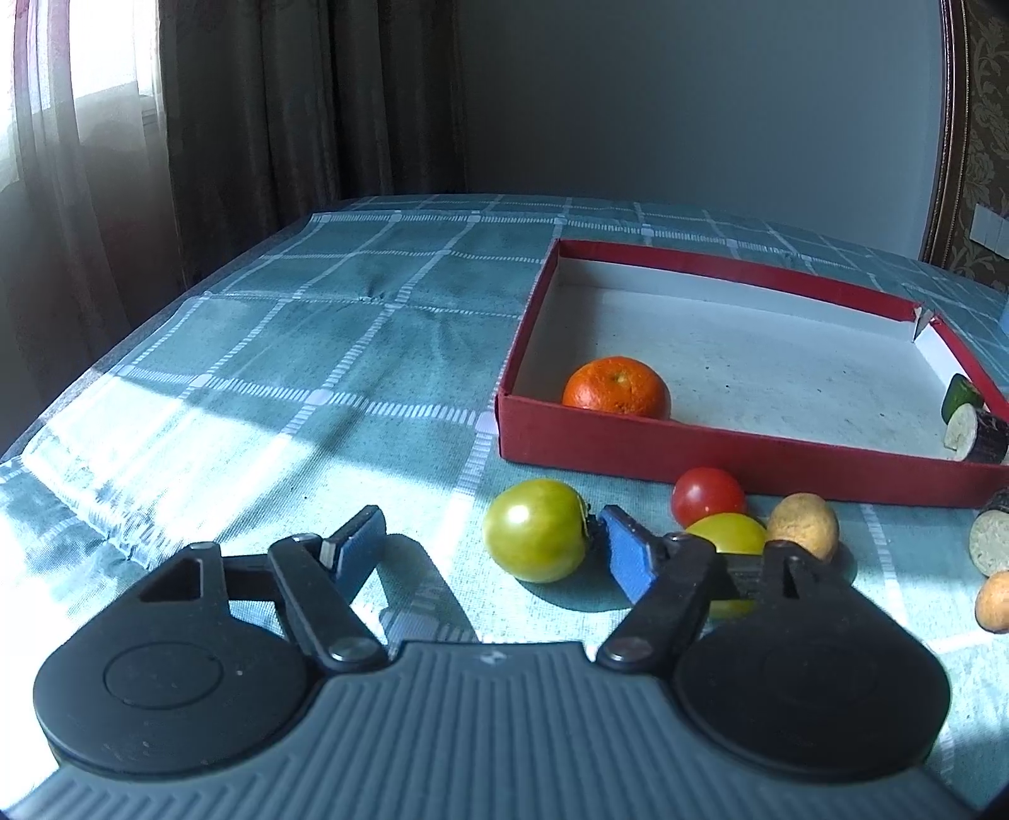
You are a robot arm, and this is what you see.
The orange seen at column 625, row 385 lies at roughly 17.7cm from the camera.
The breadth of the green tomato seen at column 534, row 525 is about 3.2cm.
